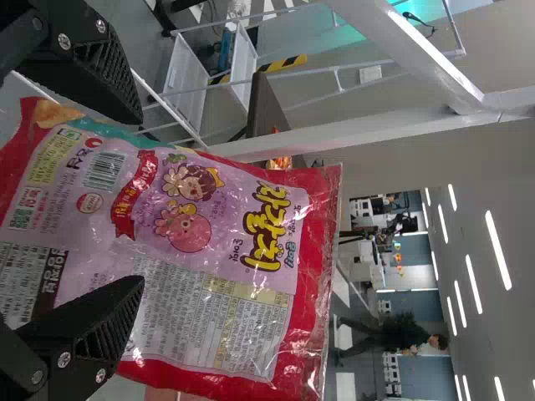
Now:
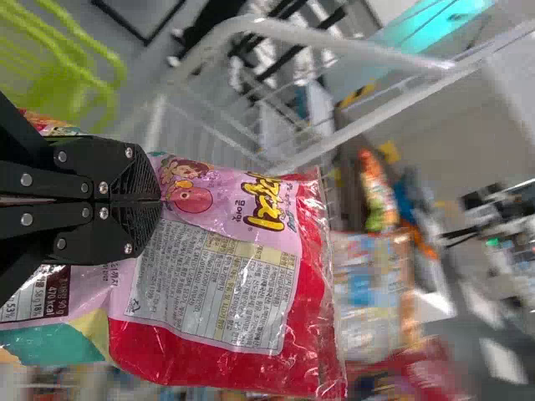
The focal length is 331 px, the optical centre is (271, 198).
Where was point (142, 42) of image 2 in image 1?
out of view
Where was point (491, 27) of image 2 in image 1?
[433, 40]
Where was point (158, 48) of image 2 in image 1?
out of view
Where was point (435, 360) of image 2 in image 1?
out of view
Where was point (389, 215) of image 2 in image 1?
hidden
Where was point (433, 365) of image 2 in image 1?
out of view
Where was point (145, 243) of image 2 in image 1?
moved
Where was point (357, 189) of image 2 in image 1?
hidden
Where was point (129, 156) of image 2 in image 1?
moved
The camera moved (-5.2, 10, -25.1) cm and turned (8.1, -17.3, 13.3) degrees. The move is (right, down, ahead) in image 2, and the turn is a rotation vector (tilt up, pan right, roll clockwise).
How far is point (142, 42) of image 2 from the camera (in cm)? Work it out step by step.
Match in image 1: out of view, so can't triangulate
Depth ≈ 189.9 cm
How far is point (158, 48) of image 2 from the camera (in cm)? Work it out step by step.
Match in image 1: out of view, so can't triangulate
Depth ≈ 202.6 cm
